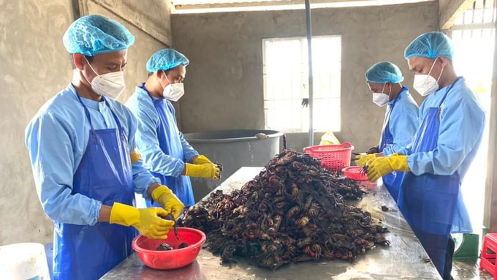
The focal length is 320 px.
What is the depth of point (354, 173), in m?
3.346
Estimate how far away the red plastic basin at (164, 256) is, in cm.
162.4
